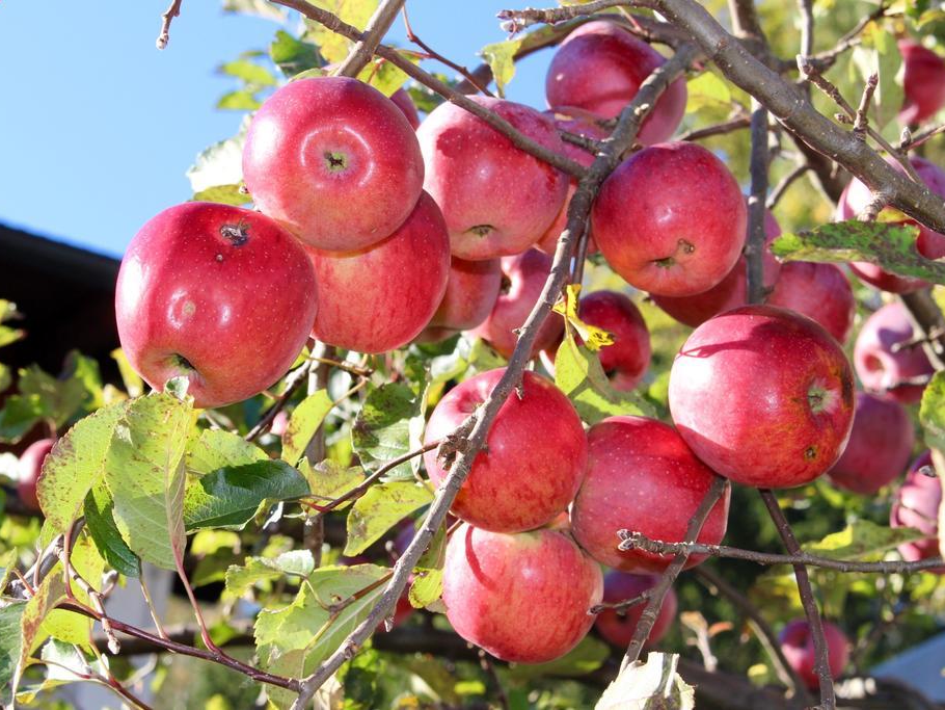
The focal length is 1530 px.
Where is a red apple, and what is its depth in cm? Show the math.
Location: (214, 300)
Edges: (119, 268), (307, 335)
Apparent size = √((307 - 119)² + (335 - 268)²) = 200 px
Actual size ≈ 7.7 cm
Depth = focal length × actual size / apparent size = 1530 × 7.7 / 200 = 58.9 cm
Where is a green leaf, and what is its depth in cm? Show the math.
Location: (151, 477)
Edges: (151, 394), (151, 562)
Apparent size = 562 - 394 = 168 px
Actual size ≈ 6.2 cm
Depth = focal length × actual size / apparent size = 1530 × 6.2 / 168 = 56.5 cm
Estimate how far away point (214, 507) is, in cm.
58.7
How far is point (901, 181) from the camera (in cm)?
54.5
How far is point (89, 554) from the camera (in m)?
0.611
